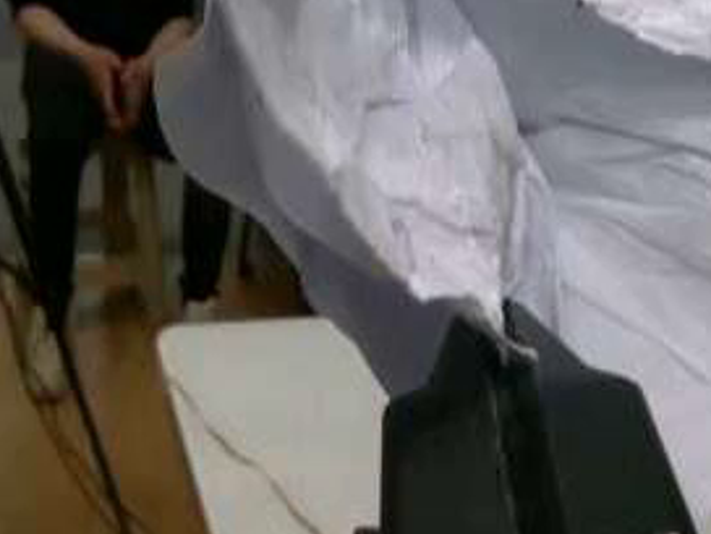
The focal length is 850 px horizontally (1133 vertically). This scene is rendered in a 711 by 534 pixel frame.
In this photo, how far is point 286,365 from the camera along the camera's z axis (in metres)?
0.80

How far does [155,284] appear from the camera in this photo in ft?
8.21

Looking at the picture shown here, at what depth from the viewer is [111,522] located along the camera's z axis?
6.037ft

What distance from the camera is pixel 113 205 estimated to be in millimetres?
2582

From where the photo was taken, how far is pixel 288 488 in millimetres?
646

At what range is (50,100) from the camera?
2238 mm

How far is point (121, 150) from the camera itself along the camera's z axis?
2426mm

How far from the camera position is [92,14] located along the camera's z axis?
2.26 metres

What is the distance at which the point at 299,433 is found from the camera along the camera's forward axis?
2.313 feet
